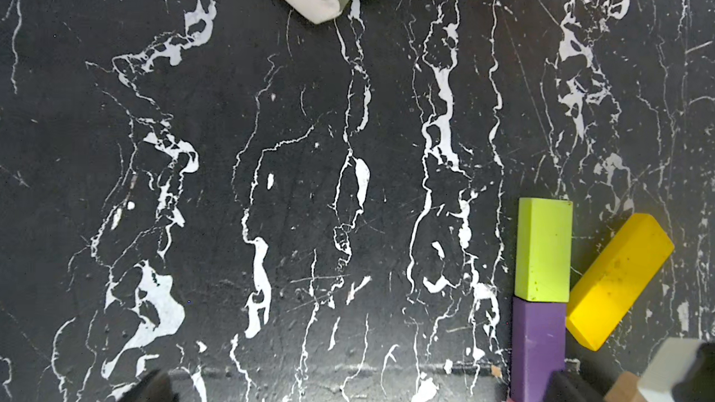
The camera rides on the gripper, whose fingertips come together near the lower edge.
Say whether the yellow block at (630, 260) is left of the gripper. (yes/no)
no
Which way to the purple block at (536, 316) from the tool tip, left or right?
right
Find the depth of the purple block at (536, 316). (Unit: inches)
9.2 inches
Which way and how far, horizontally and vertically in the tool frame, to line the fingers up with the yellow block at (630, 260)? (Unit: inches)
right: 6.9 inches; down: 2.8 inches
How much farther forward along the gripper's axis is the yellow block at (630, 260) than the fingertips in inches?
5.5 inches
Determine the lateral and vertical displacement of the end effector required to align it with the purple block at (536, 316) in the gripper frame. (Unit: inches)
right: 4.2 inches; down: 3.5 inches
